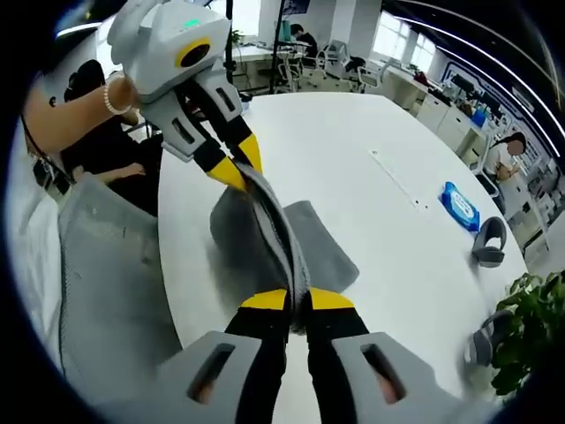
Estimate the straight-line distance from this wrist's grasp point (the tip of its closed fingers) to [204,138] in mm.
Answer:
145

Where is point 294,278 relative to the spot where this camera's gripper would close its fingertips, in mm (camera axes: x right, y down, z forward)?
(-10, -8, -12)

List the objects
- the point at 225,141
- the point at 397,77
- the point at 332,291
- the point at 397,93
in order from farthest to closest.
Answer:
1. the point at 397,93
2. the point at 397,77
3. the point at 332,291
4. the point at 225,141

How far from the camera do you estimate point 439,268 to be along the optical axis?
30.5 centimetres

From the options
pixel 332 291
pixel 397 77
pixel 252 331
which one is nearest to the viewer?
pixel 252 331

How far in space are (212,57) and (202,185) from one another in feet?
1.049

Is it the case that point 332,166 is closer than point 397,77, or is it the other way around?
point 332,166

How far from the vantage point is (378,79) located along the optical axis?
2111mm

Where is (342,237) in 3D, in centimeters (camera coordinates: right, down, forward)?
(9.3, 5.7, 33.8)

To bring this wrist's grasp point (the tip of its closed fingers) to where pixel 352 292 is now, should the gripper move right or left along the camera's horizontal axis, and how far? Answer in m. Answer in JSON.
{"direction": "right", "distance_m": 0.089}

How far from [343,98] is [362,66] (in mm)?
2658

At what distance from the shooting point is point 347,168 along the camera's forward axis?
1.496ft

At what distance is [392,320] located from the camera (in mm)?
246

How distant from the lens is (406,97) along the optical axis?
2.671 meters

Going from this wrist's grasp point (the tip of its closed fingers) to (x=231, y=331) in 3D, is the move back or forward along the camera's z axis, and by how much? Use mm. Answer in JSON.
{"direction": "back", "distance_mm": 66}

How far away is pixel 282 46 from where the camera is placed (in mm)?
1809

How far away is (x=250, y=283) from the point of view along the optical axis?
10.71 inches

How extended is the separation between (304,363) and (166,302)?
9.69 inches

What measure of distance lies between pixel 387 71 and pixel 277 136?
3.015 meters

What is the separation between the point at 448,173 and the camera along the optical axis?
0.529m

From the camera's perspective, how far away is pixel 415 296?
271 mm

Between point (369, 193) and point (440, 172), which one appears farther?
point (440, 172)

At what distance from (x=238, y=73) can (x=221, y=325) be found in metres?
3.100

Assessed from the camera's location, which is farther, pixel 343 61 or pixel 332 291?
pixel 343 61

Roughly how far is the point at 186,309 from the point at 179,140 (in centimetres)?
25.4

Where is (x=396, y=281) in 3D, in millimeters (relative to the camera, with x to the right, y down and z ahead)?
(195, 140, 290)

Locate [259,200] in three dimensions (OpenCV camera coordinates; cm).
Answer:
(-2.9, -0.5, 16.0)
